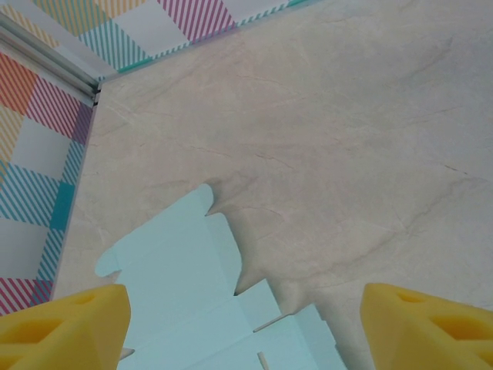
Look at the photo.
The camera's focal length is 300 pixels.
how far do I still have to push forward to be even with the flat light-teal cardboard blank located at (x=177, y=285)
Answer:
19.7 centimeters.
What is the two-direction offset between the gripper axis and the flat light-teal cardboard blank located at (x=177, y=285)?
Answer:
7.5 centimeters to the left / 18.5 centimeters down.
